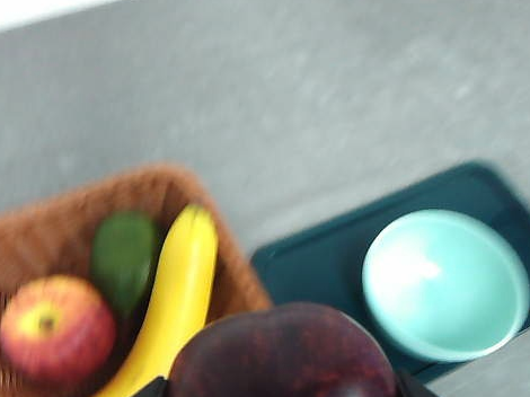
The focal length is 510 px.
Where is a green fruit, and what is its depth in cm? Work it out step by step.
Position in the image: (129, 241)
Edge pixels: (111, 306), (135, 212)
Span in pixels = √((135 - 111)² + (306 - 212)²) = 97 px
Actual span ≈ 7.2 cm
Distance from the camera = focal length × actual span / span in pixels = 510 × 7.2 / 97 = 37.9 cm
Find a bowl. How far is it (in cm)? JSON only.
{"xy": [447, 288], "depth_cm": 44.1}
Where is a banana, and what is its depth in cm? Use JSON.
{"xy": [176, 315], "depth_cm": 34.6}
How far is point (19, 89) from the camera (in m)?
0.510
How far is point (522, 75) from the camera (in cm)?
57.7
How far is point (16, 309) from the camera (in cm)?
32.9
